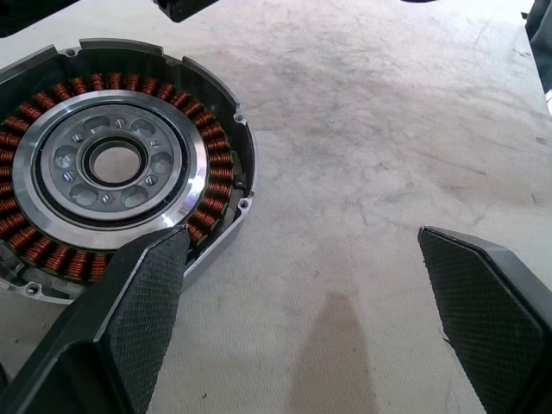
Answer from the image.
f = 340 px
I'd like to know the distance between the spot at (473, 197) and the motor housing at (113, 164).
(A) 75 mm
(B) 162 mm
B
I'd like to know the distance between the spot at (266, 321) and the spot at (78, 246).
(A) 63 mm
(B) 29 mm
A
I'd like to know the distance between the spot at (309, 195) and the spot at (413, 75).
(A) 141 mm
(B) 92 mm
A
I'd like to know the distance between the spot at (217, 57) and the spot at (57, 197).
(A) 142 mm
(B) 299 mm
A
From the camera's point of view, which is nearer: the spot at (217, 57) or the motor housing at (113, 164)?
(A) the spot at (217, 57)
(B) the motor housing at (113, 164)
B
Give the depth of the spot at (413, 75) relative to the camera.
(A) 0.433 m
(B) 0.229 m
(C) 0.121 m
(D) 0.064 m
B
